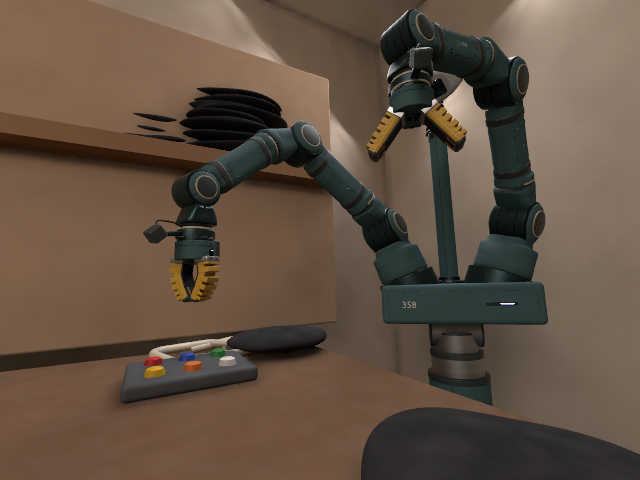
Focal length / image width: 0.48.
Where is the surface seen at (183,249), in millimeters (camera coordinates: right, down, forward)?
(-238, 17, 550)

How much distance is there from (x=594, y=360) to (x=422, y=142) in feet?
4.145

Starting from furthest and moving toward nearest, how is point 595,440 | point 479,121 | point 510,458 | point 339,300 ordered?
point 339,300 → point 479,121 → point 595,440 → point 510,458

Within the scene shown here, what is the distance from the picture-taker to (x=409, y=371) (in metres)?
1.826

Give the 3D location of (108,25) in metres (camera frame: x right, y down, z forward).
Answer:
(-0.749, -0.759, 1.117)

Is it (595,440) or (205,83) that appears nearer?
(595,440)

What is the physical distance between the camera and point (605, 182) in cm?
107.7

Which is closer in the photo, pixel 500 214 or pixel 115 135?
pixel 500 214

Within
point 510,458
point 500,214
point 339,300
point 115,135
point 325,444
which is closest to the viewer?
point 510,458

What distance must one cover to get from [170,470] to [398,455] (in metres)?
0.226

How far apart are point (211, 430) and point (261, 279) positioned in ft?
2.892

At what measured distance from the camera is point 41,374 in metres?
0.679

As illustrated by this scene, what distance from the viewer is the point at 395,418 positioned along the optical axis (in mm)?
314

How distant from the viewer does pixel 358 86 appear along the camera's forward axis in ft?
6.755

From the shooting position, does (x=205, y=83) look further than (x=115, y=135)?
Yes

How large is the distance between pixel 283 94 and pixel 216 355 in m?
1.180

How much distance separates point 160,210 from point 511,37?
1.628m

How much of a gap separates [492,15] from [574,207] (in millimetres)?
981

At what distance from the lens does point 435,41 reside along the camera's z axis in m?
0.523

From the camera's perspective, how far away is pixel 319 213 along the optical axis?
1.437m

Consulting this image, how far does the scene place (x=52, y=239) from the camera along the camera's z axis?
0.964 m

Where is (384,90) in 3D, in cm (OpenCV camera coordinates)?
(43.4, -100.5, 212.2)

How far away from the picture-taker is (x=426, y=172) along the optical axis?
5.818 feet
